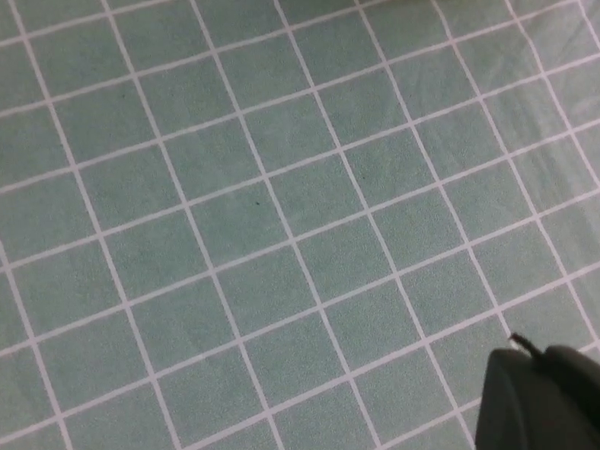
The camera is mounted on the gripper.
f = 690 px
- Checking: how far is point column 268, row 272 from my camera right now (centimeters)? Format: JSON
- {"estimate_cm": 37.7}
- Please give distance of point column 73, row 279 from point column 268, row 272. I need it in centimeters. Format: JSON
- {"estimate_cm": 10.4}
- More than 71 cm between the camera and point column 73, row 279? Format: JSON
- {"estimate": false}
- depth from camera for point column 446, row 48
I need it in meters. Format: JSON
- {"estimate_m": 0.434}
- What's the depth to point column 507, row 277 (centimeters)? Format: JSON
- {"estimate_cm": 40.6}
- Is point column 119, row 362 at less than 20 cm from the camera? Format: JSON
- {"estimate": false}
